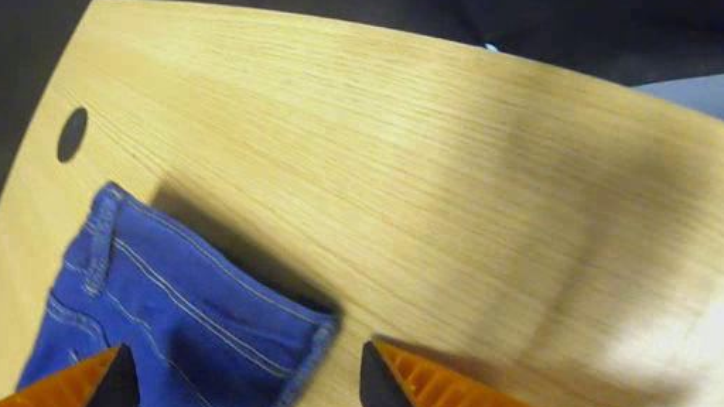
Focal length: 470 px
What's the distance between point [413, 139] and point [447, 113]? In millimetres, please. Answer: 13mm
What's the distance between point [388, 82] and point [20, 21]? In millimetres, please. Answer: 383mm
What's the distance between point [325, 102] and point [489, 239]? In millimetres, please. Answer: 77mm
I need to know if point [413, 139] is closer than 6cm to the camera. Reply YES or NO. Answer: NO
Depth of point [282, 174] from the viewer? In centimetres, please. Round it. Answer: 16cm
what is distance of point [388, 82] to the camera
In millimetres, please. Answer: 141mm
